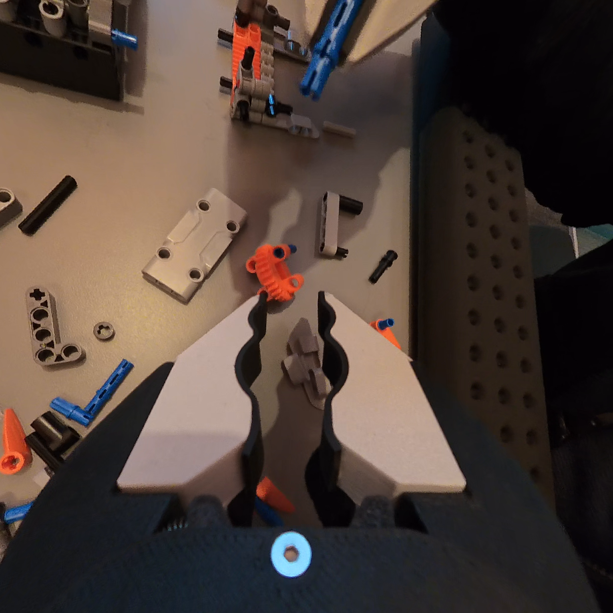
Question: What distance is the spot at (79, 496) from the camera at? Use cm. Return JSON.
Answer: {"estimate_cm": 5.6}

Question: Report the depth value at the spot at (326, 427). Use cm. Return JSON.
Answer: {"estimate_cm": 7.3}

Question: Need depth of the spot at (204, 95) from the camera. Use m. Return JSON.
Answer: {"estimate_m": 0.186}

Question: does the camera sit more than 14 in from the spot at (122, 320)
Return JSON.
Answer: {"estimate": false}

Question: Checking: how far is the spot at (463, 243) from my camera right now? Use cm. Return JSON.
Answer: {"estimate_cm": 20.7}

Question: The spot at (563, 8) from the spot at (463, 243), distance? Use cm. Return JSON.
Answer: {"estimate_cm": 12.5}

